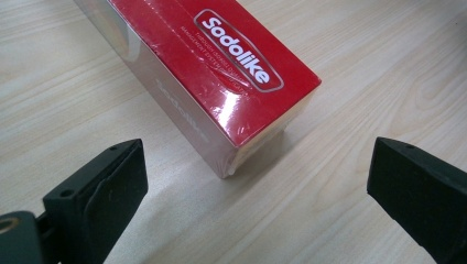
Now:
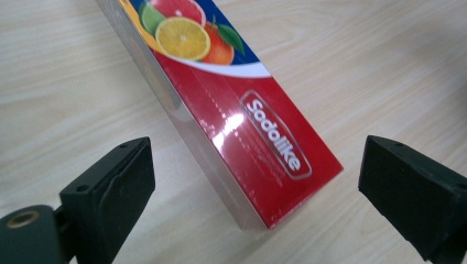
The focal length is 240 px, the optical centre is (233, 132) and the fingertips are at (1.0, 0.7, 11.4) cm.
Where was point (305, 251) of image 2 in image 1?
[295, 195]
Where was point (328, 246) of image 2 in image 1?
[321, 189]
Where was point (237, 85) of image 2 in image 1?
[190, 4]
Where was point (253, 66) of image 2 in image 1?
out of view
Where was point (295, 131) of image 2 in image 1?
[261, 45]
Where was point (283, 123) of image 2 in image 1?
[246, 38]
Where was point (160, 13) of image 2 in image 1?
out of view
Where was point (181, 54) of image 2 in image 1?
out of view
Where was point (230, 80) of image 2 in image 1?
[183, 1]
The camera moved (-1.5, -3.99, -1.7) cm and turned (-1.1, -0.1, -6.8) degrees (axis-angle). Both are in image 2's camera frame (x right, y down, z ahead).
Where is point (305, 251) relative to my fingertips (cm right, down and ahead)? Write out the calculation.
In image 1: (295, 195)
Lens distortion: small
Corrected for the turn = (295, 195) rotated by (1.1, 0.1, 6.8) degrees = (288, 197)
Shift in y = 197 - 251 = -54 px
Pixels from centre = 197 - 132 = 65 px
Depth = (focal length * move down - pixels from centre * move ahead) / shift = (240 * (-3.99) - 65 * (-1.7)) / (-54) = (-957.6 - (-110.5)) / (-54) = -847.1 / (-54) = 15.7 cm
Right of the camera = (x - centre x) * depth / focal length = (305 - 233) * 15.7 / 240 = 4.7 cm
Down from the camera = (y - centre y) * depth / focal length = (251 - 132) * 15.7 / 240 = 7.8 cm
From the fingertips = (right, down, depth) - fingertips = (4.7, 7.8, 15.7) - (1.0, 0.7, 11.4) = (3.7, 7.1, 4.3) cm
Between the fingers? no
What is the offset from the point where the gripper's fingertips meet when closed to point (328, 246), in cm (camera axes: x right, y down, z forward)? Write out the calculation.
In image 1: (321, 189)
Lens distortion: small
Corrected for the turn = (321, 189) rotated by (1.1, 0.1, 6.8) degrees = (314, 194)
Shift in y = 194 - 246 = -52 px
Pixels from centre = 194 - 132 = 62 px
Depth = (focal length * move down - pixels from centre * move ahead) / shift = (240 * (-3.99) - 62 * (-1.7)) / (-52) = (-957.6 - (-105.4)) / (-52) = -852.2 / (-52) = 16.4 cm
Right of the camera ≈ 6.6 cm
Down from the camera ≈ 7.9 cm
From the fingertips = (right, down, depth) - fingertips = (6.6, 7.9, 16.4) - (1.0, 0.7, 11.4) = (5.6, 7.2, 5.0) cm
Between the fingers? no
